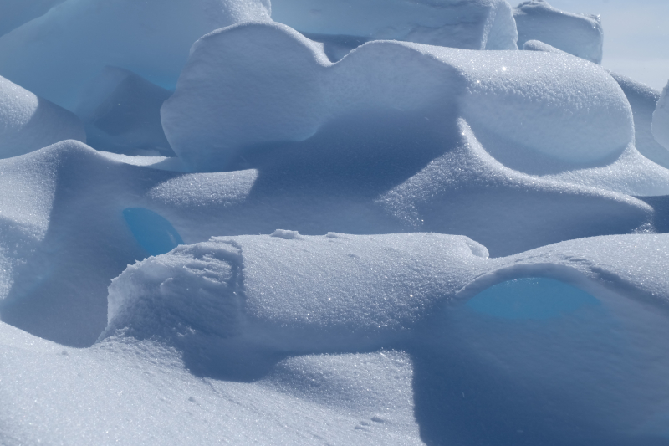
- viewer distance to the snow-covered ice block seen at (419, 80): 422.1 cm
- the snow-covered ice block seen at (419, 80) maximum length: 240.0 cm
